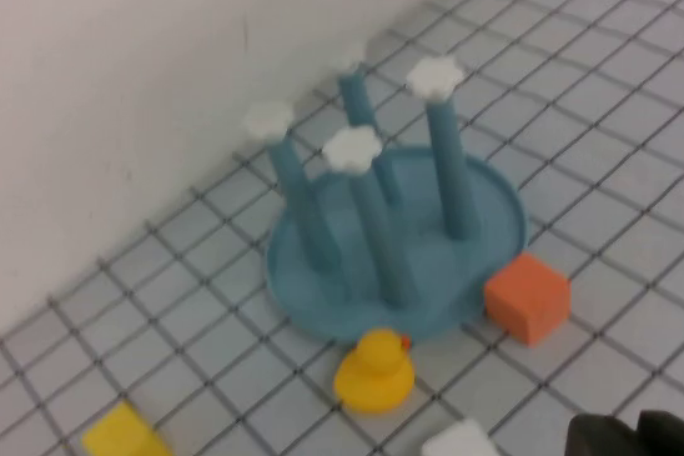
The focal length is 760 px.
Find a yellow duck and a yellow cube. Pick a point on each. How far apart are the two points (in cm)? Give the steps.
Yellow duck: at (375, 380), depth ≈ 45.5 cm
Yellow cube: at (122, 444), depth ≈ 45.9 cm
Difference across the image ≈ 15.6 cm
Depth difference = 45.9 - 45.5 = 0.4 cm
Total distance = √(difference across the image² + depth difference²) = √(15.6² + 0.4²) = 15.6 cm
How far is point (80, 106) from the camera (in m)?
0.562
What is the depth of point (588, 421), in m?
0.109
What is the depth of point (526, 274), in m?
0.464
